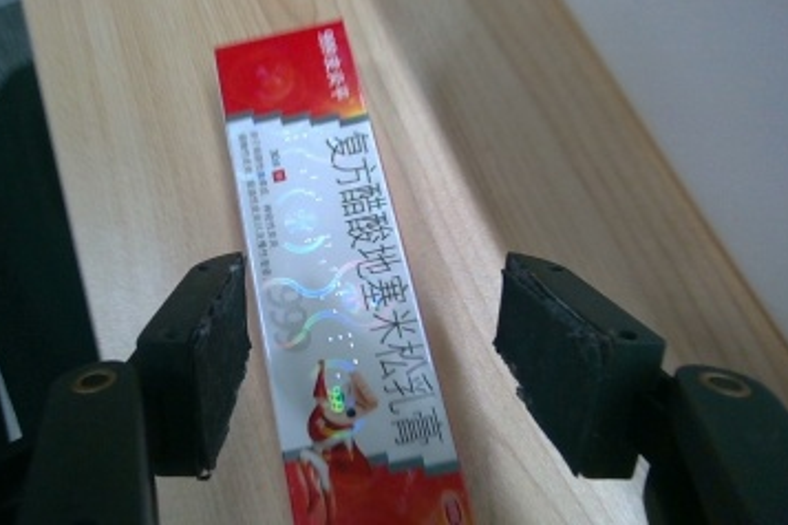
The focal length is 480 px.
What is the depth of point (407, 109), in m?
0.156
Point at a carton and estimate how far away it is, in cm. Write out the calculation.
Position in the image: (325, 184)
Endpoints: (256, 305), (409, 271)
Size in the image = sqrt((409 - 256)**2 + (305 - 271)**2) = 157 px
Real size ~ 3.9 cm
Depth = focal length * real size / size in the image = 480 * 3.9 / 157 = 11.9 cm
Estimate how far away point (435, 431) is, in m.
0.109
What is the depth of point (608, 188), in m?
0.144
